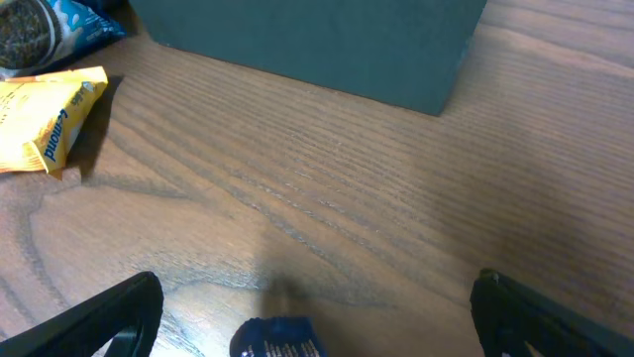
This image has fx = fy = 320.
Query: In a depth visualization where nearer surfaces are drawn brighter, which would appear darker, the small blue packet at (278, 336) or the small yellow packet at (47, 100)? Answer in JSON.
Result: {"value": "the small yellow packet"}
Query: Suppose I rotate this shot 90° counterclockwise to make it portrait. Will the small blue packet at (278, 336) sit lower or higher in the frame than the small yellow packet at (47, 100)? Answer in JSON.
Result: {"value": "higher"}
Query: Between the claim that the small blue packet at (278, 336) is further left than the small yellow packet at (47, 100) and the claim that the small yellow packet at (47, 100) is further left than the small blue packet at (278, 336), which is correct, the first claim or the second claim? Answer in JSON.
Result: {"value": "the second claim"}
